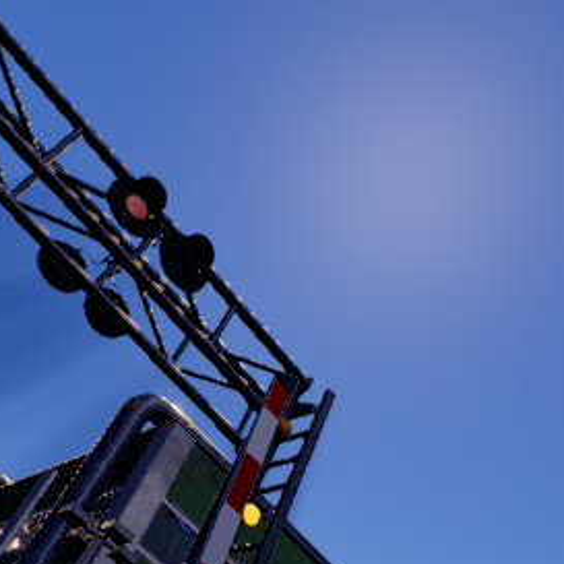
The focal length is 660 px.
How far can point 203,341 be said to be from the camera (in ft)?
25.8

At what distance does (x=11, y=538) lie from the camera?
2263cm

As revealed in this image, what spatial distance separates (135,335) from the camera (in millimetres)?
8147

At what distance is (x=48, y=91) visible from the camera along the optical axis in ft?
25.1

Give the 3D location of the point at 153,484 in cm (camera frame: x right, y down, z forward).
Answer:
(-390, 617, 1894)

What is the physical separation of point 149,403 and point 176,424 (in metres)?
1.32

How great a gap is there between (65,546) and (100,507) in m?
2.85

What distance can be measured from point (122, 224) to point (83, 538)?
12.4 m

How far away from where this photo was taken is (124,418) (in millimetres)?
20390

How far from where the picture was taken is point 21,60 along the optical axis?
7.54 meters

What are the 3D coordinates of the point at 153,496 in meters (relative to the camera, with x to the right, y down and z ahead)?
(-3.88, 6.51, 18.76)

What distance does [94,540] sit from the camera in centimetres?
1594

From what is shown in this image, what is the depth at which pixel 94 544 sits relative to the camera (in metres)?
15.9

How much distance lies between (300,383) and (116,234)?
3123 millimetres

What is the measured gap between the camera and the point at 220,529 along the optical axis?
5.76m

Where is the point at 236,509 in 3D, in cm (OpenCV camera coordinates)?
(-44, 219, 601)
